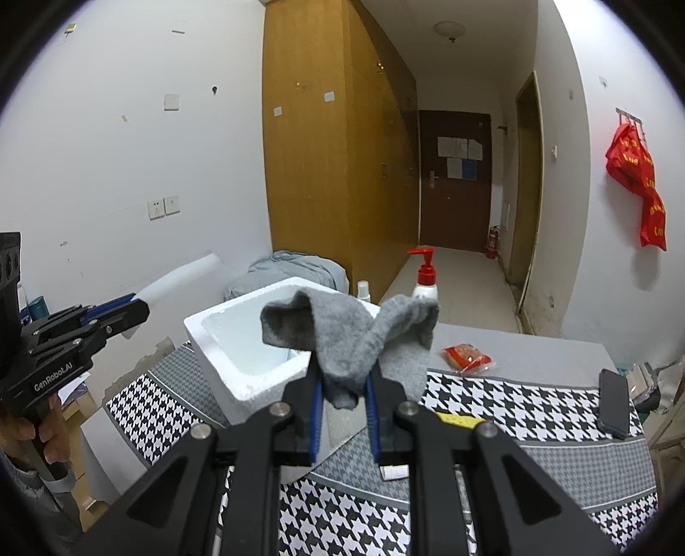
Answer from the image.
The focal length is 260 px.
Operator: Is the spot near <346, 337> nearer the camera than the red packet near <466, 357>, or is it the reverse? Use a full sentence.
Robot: Weighing the spot near <346, 337> against the red packet near <466, 357> for camera distance, the nearer is the spot near <346, 337>.
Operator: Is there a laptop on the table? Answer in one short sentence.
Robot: No, there is no laptop on the table.
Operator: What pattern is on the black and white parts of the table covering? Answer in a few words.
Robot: A houndstooth pattern
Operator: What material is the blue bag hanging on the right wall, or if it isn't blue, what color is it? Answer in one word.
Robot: Red
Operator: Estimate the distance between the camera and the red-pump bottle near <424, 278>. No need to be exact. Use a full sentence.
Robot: The distance between the lens and the red-pump bottle near <424, 278> is 363 mm.
